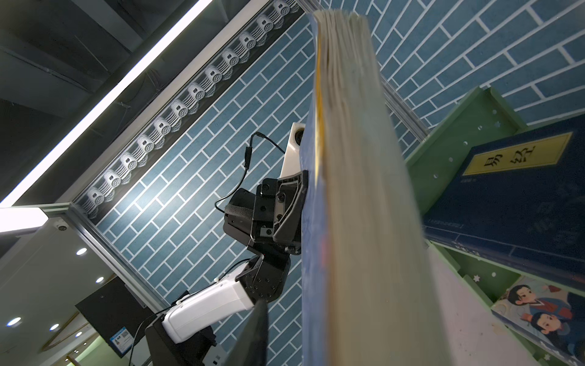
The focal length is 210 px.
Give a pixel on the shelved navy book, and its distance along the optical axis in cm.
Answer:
[506, 206], 18.4 cm

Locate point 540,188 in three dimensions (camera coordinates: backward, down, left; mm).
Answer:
(-169, -3, -199)

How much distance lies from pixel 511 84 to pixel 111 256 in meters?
1.156

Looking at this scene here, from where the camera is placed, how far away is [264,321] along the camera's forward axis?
8.1cm

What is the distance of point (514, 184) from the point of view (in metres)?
0.191

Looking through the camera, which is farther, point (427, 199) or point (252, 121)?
point (252, 121)

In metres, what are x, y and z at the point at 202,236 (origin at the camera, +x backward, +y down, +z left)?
(-0.709, 0.146, 0.326)

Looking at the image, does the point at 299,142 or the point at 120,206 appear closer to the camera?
the point at 299,142

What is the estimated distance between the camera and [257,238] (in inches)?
8.36

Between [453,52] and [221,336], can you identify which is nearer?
[453,52]

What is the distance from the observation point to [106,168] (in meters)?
0.693

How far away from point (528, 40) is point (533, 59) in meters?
0.037

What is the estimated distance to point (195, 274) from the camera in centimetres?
71.0

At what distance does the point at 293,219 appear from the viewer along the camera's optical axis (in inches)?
7.13

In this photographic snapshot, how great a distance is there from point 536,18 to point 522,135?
0.960ft

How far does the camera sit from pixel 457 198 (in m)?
0.244

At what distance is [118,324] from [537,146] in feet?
3.658

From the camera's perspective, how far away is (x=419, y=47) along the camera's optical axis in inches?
20.72
